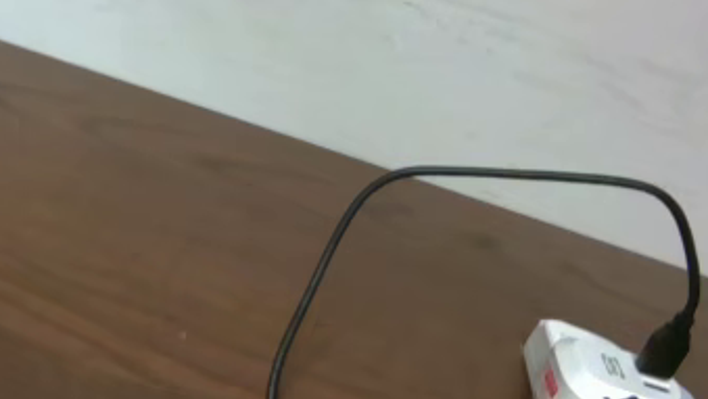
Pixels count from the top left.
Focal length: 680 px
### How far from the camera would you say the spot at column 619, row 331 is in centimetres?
49.5cm.

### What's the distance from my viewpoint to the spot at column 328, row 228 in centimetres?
49.2cm.

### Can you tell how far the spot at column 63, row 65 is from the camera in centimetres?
59.9cm.

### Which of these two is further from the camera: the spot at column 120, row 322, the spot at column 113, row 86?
The spot at column 113, row 86.

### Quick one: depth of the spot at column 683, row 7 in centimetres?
55.7cm.

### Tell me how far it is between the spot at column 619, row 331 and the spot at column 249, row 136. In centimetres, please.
32.1cm.

